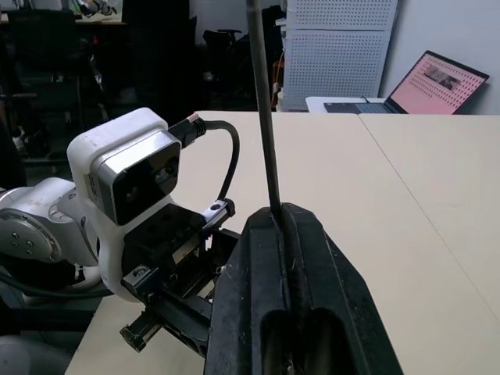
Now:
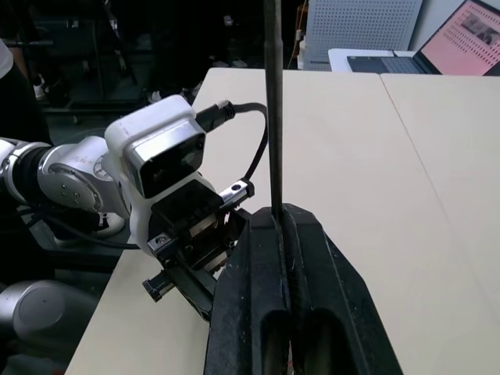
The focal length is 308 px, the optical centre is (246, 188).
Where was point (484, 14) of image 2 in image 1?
[442, 65]
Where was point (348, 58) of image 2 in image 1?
[325, 104]
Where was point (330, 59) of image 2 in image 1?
[308, 105]
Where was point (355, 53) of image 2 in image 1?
[331, 100]
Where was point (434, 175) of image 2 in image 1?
[423, 202]
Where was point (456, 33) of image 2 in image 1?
[420, 81]
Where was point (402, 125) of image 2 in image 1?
[385, 158]
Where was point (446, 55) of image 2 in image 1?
[414, 99]
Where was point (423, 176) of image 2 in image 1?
[412, 204]
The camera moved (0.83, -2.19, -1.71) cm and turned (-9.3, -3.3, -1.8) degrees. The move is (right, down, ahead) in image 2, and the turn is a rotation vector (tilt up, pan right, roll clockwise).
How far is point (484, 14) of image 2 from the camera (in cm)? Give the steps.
In image 1: (442, 65)
Lens distortion: small
Corrected for the turn = (442, 65) rotated by (9.3, 3.3, 1.8) degrees = (491, 3)
Disparity in y = 3 - 14 = -11 px
Pixels from centre = 3 - 188 = -185 px
Depth = (focal length · move down - pixels from centre · move ahead) / disparity = (308 · (-2.19) - (-185) · (-1.71)) / (-11) = (-674.52 - 316.35) / (-11) = -990.87 / (-11) = 90.1 cm
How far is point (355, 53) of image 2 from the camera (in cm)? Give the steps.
In image 1: (331, 100)
Lens distortion: small
Corrected for the turn = (331, 100) rotated by (9.3, 3.3, 1.8) degrees = (360, 44)
Disparity in y = 44 - 53 = -9 px, too small to triangulate
Estimated depth ≈ 107.6 cm
